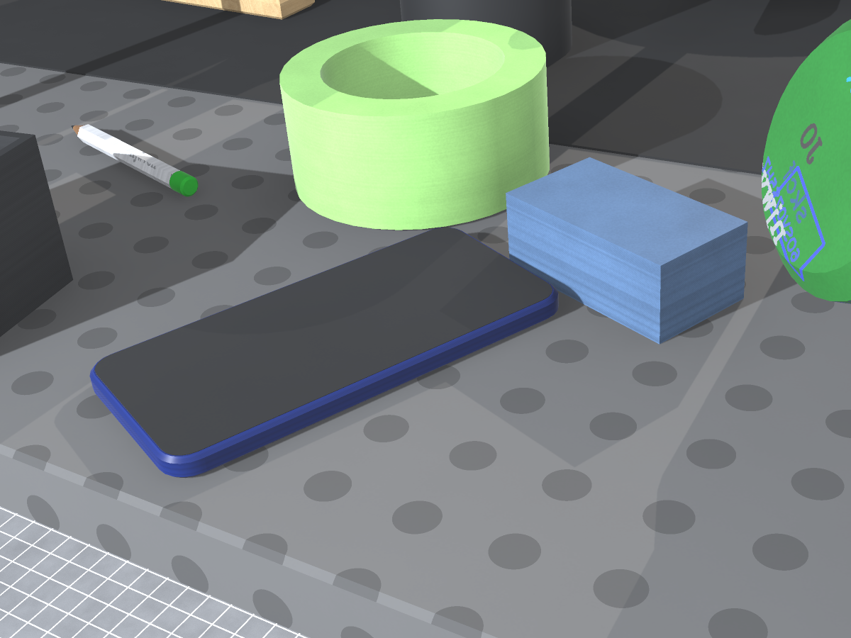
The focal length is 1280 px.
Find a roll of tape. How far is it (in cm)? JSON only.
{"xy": [416, 138], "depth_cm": 48.1}
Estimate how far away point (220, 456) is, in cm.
38.0
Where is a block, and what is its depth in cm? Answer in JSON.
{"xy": [628, 247], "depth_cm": 41.6}
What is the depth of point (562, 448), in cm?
37.7
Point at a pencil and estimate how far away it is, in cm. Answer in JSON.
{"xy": [137, 159], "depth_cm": 56.7}
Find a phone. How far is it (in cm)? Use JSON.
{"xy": [315, 348], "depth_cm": 42.0}
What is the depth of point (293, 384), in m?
0.403
